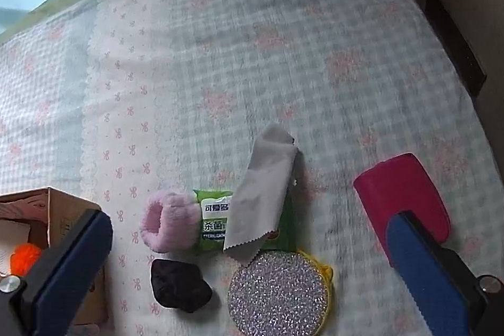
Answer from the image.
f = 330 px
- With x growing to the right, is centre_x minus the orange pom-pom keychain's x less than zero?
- No.
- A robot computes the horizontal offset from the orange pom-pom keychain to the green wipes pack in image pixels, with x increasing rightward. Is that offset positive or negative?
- Positive.
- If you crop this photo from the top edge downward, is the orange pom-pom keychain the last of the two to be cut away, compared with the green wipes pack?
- Yes.
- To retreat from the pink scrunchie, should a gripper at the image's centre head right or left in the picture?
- Right.
